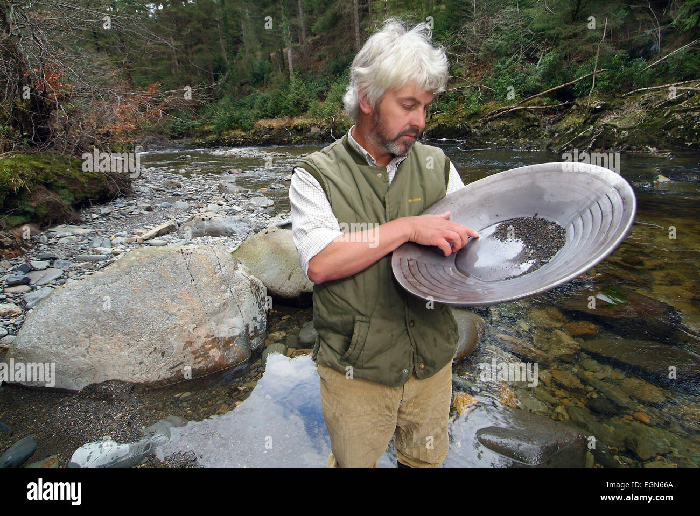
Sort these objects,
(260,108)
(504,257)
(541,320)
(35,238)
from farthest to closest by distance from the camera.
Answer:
1. (260,108)
2. (35,238)
3. (541,320)
4. (504,257)

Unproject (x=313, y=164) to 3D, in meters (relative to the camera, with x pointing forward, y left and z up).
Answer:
(1.51, 0.14, 0.36)

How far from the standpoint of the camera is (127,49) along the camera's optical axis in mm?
8172

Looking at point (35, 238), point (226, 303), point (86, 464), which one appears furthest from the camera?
point (35, 238)

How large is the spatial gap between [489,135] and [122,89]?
1290cm

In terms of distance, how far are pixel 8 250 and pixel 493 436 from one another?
6.20 meters

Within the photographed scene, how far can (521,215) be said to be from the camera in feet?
5.84

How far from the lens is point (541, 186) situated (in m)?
1.71

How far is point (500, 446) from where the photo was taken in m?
2.70

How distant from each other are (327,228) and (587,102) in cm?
1561

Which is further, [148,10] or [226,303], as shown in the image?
[148,10]

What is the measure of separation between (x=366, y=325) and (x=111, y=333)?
2.54 meters

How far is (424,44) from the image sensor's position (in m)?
1.48

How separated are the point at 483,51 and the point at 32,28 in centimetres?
1921

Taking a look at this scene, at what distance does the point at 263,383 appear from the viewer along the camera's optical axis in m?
3.36

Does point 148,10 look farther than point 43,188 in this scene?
Yes

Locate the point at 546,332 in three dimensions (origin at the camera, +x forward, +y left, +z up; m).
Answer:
(4.07, -2.06, -0.78)

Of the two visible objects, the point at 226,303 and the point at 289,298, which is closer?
the point at 226,303

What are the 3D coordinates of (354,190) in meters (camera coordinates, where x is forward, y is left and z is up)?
(1.57, -0.02, 0.27)

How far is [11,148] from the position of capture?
6.81 metres

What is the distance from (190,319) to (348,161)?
2400 millimetres

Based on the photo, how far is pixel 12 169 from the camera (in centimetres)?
598

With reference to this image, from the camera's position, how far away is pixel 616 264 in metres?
5.33
